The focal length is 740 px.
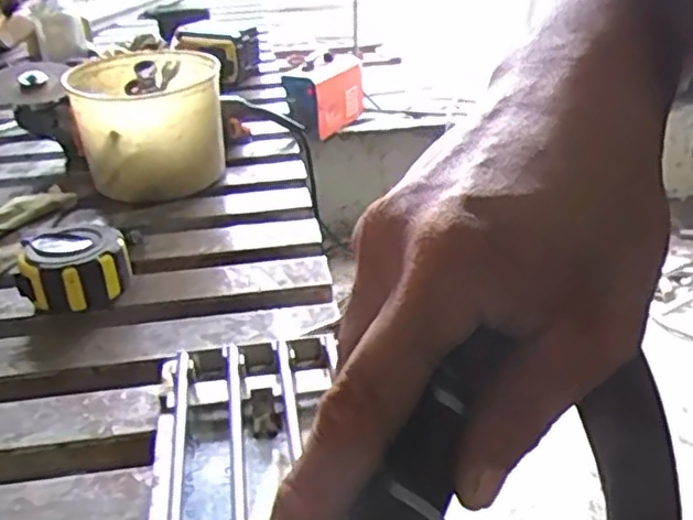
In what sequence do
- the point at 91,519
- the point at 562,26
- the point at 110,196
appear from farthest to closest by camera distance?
the point at 110,196, the point at 91,519, the point at 562,26

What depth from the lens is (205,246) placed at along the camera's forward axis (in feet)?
2.18

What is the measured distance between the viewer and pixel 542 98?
0.24 metres

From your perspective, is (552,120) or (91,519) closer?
(552,120)

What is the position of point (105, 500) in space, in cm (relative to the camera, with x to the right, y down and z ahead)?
(-13.3, 13.3, 40.9)

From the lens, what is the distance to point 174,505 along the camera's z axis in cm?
39.7

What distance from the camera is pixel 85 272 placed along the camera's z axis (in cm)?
55.6

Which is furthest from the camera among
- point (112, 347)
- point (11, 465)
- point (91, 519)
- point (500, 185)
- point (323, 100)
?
point (323, 100)

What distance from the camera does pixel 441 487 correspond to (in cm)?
22.9

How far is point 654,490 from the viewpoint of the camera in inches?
12.25

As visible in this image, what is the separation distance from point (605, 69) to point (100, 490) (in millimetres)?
339

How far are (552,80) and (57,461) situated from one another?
0.37 metres

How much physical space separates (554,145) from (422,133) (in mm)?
2255

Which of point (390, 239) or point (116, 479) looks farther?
point (116, 479)

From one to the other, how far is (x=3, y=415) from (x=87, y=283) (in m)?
0.12

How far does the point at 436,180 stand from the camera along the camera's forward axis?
0.22m

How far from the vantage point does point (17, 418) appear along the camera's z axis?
47.2 cm

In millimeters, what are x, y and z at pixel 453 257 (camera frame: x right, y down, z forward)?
(29, -1, 198)

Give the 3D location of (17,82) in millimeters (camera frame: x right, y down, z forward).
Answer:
(-370, -200, 832)

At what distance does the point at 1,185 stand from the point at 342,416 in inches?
28.55

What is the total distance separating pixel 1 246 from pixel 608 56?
58.5cm

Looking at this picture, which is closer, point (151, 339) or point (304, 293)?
point (151, 339)

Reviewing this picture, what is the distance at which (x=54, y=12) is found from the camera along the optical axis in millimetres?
1070
